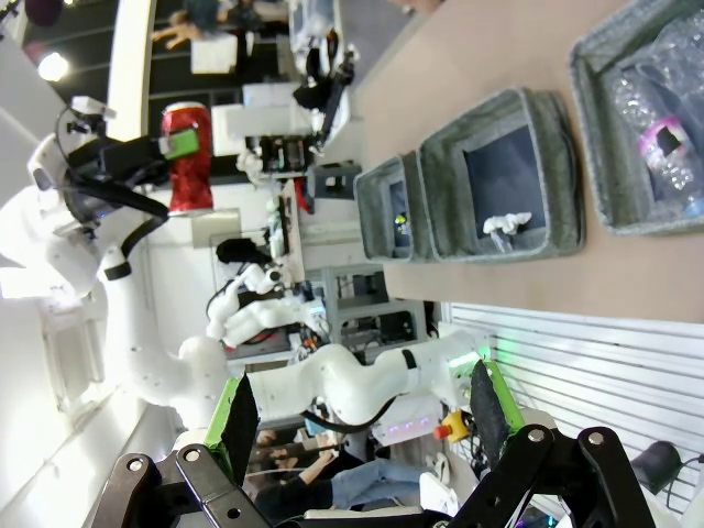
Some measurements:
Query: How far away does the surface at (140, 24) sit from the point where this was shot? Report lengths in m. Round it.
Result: 4.55 m
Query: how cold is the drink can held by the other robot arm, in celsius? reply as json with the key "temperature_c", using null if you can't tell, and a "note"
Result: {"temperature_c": null, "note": "can't tell the temperature from a photo"}
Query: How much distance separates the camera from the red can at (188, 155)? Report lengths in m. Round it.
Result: 0.41 m
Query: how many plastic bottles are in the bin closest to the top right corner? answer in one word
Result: one
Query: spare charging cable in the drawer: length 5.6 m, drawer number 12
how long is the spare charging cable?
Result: 5.6 m long
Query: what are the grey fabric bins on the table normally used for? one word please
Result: storage
